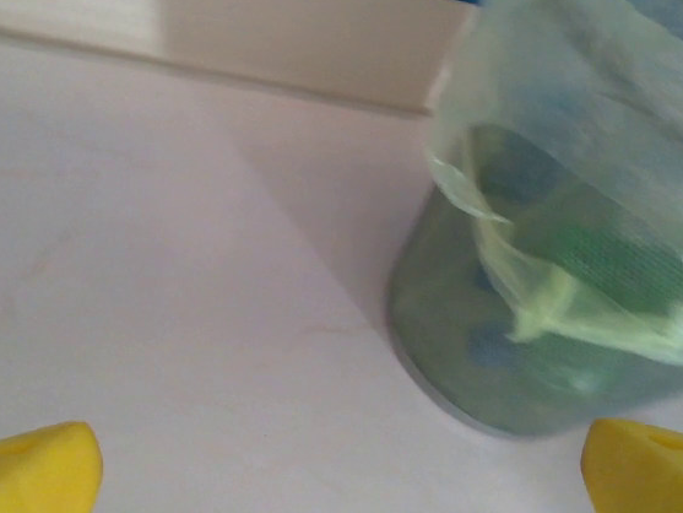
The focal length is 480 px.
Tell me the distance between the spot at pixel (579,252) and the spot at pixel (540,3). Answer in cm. About 10.5 centimetres, straight-line.
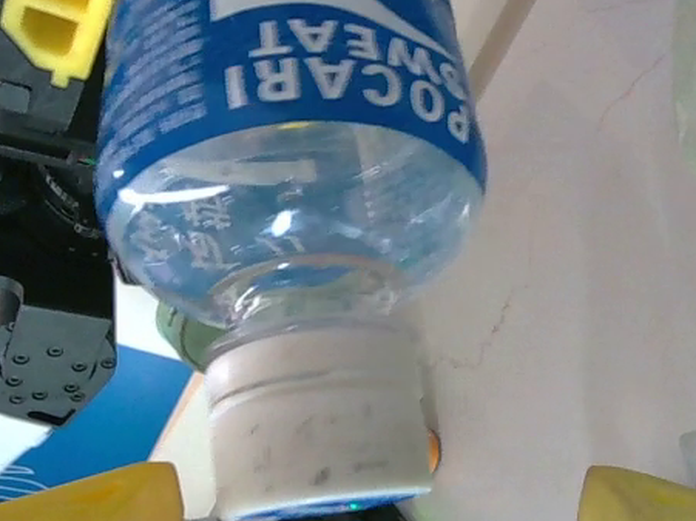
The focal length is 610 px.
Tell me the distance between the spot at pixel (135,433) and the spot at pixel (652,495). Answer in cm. About 76.5 centimetres, straight-line.
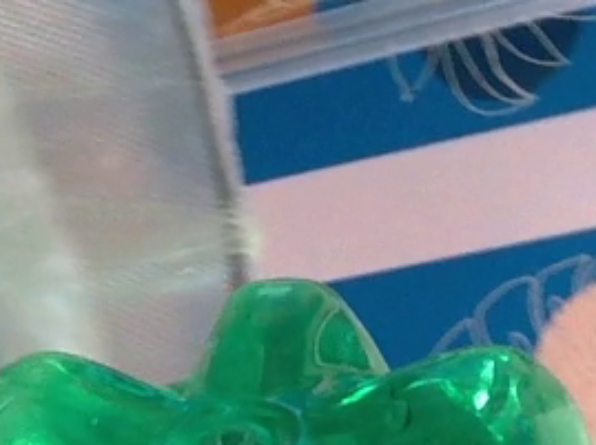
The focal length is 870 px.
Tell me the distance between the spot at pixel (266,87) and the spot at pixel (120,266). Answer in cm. About 55.3 centimetres, straight-line.
